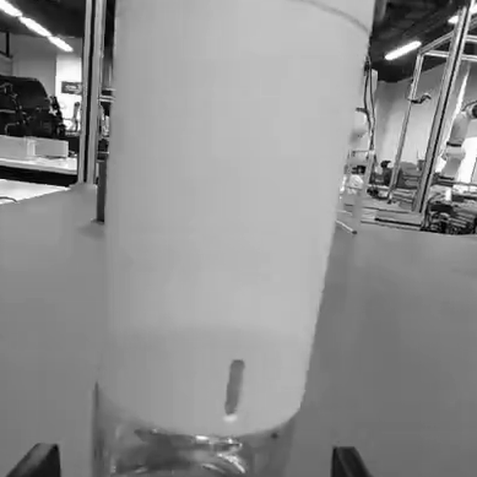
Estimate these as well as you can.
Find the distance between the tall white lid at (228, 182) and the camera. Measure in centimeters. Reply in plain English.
The distance between the lens and the tall white lid at (228, 182) is 10.2 cm.
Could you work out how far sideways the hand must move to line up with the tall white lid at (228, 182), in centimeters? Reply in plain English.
To be in line with the tall white lid at (228, 182), the fingertips should slide 1.0 cm to the right.
